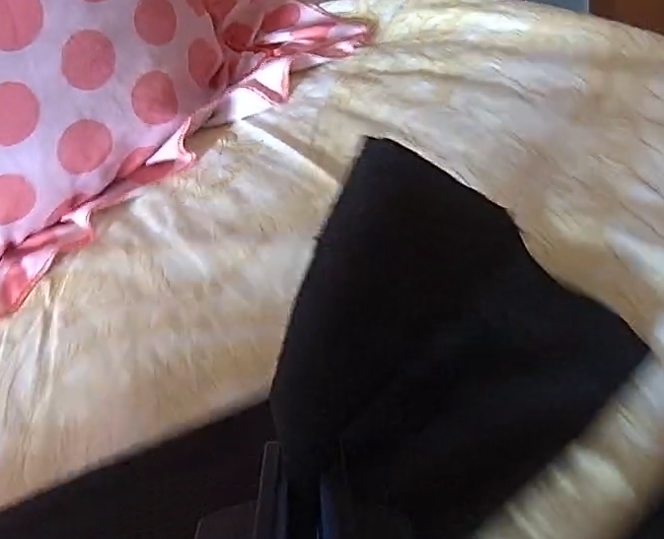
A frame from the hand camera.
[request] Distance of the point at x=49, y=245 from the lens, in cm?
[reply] 26.1 cm
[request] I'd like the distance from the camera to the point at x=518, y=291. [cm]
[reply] 16.9 cm
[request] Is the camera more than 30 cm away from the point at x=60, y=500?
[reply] no
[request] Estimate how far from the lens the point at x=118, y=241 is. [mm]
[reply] 246 mm
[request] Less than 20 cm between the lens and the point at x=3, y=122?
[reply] no
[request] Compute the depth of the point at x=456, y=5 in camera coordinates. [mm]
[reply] 293 mm
